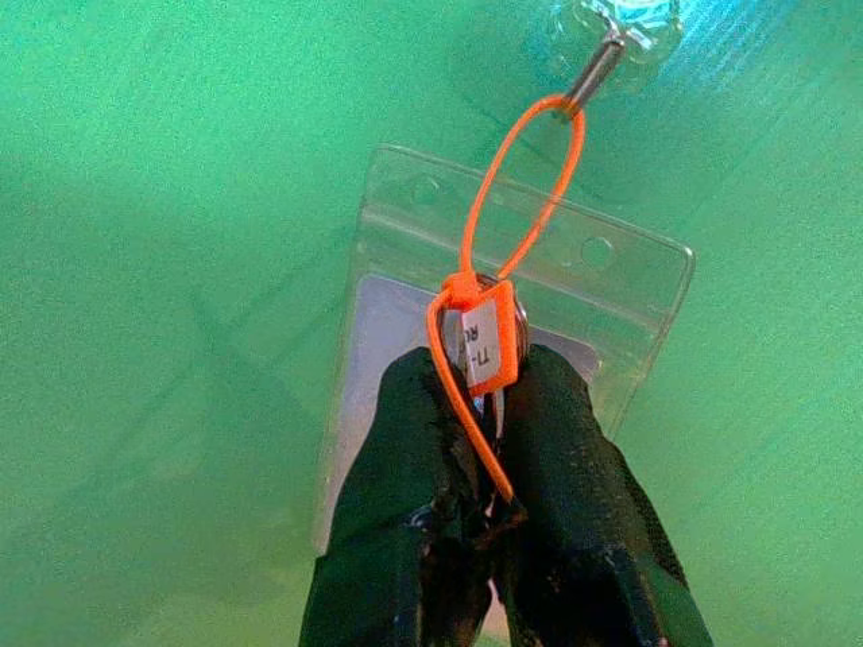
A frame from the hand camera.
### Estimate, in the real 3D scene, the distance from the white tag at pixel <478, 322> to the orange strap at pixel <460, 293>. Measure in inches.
0.3 in

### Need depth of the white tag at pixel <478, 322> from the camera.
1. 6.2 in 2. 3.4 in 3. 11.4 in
2

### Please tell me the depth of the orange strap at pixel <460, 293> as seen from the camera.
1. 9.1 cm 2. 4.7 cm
1

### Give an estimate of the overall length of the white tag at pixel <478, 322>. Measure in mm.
12 mm

